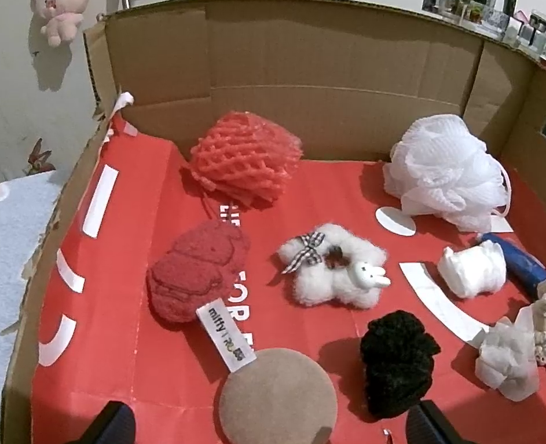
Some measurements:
Range to the surface at [492, 247], in inches? Answer in JSON.
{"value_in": 7.9}
How far back from the lens is the tan disc near [277, 403], in inches? Answer in JSON.
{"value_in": 5.3}
Find which of the cardboard box near [328, 48] and the surface at [32, 338] lies farther from the camera. Answer in JSON.
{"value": "cardboard box near [328, 48]"}
